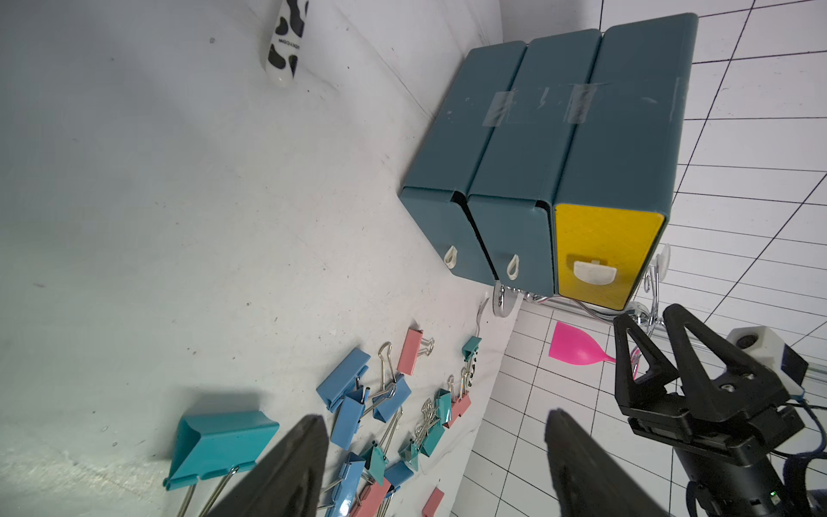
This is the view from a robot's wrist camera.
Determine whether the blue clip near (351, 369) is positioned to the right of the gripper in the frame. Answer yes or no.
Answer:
No.
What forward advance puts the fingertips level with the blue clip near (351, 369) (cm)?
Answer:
14.0 cm.
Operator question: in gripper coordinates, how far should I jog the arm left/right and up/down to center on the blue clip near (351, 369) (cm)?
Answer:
7.2 cm to the left, then 12.3 cm down.
